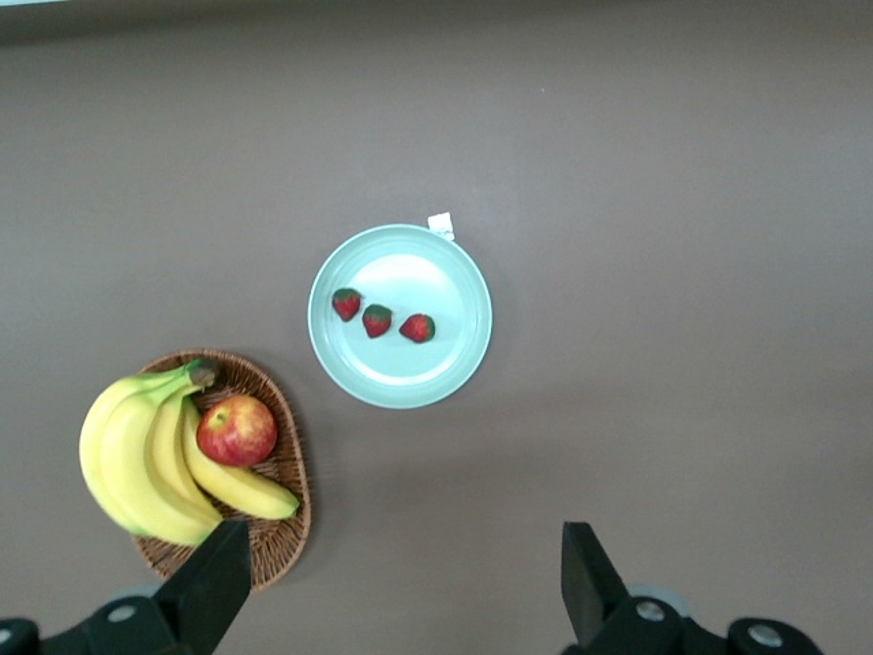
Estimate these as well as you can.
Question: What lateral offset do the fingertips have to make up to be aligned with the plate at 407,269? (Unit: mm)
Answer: Probably 28 millimetres left.

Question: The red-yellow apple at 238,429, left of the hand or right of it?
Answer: Easy: left.

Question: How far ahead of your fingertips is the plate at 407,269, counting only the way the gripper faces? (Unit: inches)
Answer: 16.9 inches more.

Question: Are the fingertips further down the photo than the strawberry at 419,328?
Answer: Yes.

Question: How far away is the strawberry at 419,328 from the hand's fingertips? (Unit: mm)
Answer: I estimate 406 millimetres.

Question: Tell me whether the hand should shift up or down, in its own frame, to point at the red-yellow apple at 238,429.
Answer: Shift down.

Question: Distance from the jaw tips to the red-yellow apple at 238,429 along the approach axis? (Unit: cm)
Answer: 36.3 centimetres more.

